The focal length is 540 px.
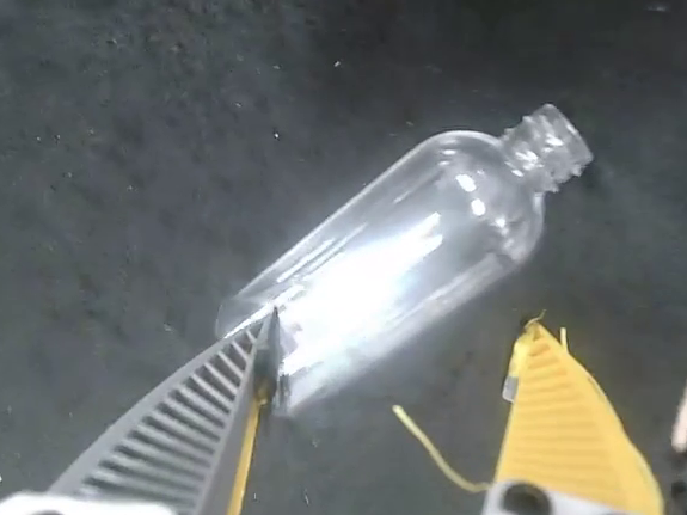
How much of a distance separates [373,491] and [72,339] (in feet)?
0.444

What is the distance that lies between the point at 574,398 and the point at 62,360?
0.199 metres

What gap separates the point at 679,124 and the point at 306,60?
0.346 ft

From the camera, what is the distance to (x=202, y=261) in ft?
0.628

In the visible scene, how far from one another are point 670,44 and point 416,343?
0.376 ft

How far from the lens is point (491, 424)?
198 millimetres

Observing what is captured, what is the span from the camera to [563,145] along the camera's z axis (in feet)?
0.508

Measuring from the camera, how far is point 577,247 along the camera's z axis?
168 mm

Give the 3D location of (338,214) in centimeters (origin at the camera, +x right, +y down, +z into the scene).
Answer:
(-0.2, -1.4, 17.6)

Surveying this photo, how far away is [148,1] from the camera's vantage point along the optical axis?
6.36 inches

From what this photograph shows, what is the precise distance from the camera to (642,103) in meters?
0.150

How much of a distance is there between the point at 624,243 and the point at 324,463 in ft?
0.449

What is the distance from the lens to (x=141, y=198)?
18.6 centimetres

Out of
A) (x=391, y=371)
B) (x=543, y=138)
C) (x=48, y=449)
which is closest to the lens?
(x=543, y=138)

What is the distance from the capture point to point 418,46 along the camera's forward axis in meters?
0.154

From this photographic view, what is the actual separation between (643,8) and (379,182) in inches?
3.26

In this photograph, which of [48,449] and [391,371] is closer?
[391,371]

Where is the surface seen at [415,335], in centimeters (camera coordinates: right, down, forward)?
(2.5, 2.7, 18.9)

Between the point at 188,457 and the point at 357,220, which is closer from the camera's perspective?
the point at 188,457

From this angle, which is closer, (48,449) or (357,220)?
(357,220)

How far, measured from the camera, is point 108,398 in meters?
0.225

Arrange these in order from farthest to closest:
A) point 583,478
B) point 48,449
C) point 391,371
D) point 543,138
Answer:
point 48,449 → point 391,371 → point 543,138 → point 583,478

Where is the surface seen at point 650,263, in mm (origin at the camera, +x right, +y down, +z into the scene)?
(92, 2, 166)
